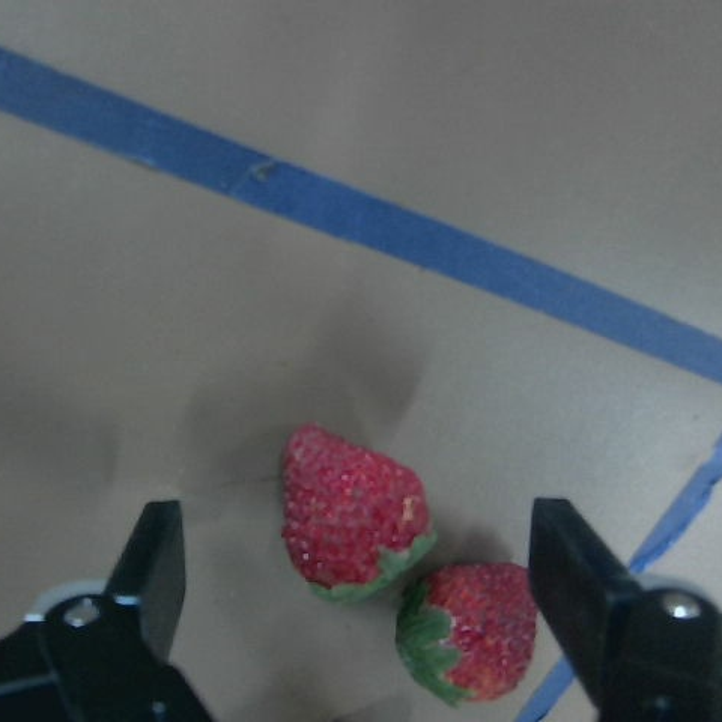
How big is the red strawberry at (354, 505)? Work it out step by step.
Actual size ≈ 3.1 cm
Endpoints: (316, 592), (378, 453)
Apparent size = √((378 − 316)² + (592 − 453)²) = 152 px
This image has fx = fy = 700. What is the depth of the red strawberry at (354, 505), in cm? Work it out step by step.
Depth = focal length × actual size ÷ apparent size = 700 × 3.1 ÷ 152 = 14.3 cm
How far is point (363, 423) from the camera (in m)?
0.159
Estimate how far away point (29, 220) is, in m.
0.129
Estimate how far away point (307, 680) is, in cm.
19.1
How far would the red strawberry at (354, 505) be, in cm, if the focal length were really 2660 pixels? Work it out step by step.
Depth = focal length × actual size ÷ apparent size = 2660 × 3.1 ÷ 152 = 54.2 cm
